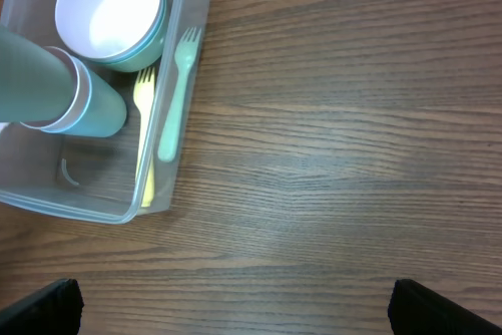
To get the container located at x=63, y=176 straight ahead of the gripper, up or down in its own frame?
down
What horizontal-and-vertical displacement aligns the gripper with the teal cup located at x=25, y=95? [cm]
14.7 centimeters left, 3.0 centimeters up
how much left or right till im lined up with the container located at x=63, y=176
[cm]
20.7 centimeters left
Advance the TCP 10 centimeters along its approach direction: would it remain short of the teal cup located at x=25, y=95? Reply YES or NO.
YES
